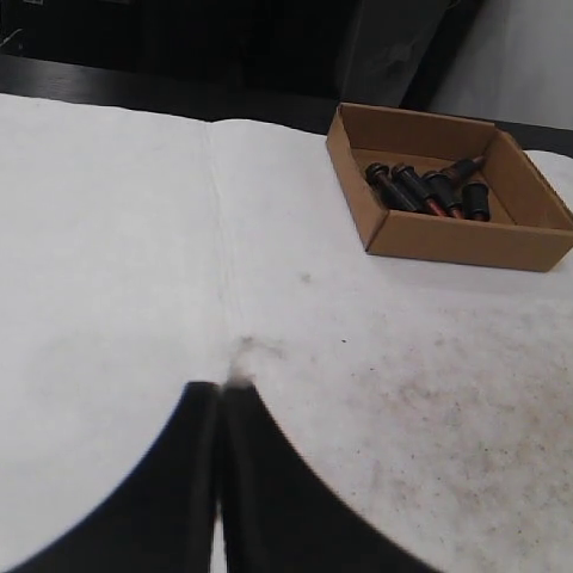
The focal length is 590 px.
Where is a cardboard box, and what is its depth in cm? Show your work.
Position in the image: (533, 229)
Edge pixels: (338, 176), (562, 202)
Size in the image = √((562 - 338)² + (202 - 176)²) = 226 px
Physical size ≈ 17.1 cm
Distance = focal length · physical size / size in the image = 590 · 17.1 / 226 = 44.6 cm
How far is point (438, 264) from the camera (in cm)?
43.6
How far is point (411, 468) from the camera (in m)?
0.306
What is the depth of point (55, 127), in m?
0.469
